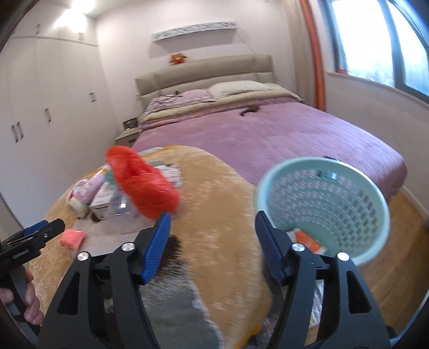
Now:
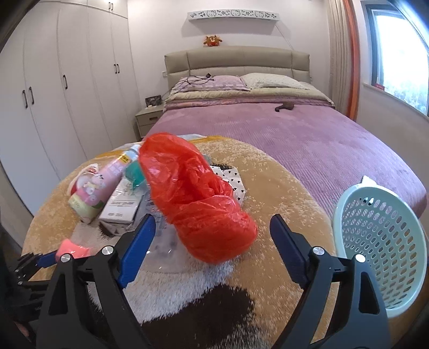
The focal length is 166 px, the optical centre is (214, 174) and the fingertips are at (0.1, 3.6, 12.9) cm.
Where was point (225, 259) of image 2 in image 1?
[160, 214]
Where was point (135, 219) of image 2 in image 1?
[111, 201]
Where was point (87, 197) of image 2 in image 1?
[81, 198]
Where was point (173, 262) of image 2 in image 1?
[136, 226]
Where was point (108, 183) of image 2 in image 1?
[95, 187]
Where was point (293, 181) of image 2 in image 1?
[221, 165]
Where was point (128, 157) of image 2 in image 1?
[107, 169]
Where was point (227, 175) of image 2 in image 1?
[170, 169]
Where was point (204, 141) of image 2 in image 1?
[160, 151]
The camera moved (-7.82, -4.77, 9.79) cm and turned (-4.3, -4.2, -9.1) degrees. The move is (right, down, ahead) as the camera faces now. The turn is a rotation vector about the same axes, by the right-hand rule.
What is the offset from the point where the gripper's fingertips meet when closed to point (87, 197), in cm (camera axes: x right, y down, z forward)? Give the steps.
Match in image 1: (81, 198)
Lens distortion: too large to triangulate
Depth ≈ 18.8 cm
Right of the camera ≈ -18.7 cm
Down from the camera ≈ 3.4 cm
Offset = (right, down, depth) - fingertips = (-18.7, 3.4, 18.8) - (0.1, 3.6, 12.9) = (-18.8, -0.2, 5.9) cm
Would the fingertips close on that exact spot? no
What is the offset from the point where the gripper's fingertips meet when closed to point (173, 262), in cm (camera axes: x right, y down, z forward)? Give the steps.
Match in image 1: (136, 226)
Lens distortion: too large to triangulate
Depth ≈ 15.5 cm
Right of the camera ≈ -4.4 cm
Down from the camera ≈ 9.4 cm
Offset = (right, down, depth) - fingertips = (-4.4, 9.4, 15.5) - (0.1, 3.6, 12.9) = (-4.5, 5.8, 2.6) cm
Would the fingertips close on that exact spot? no
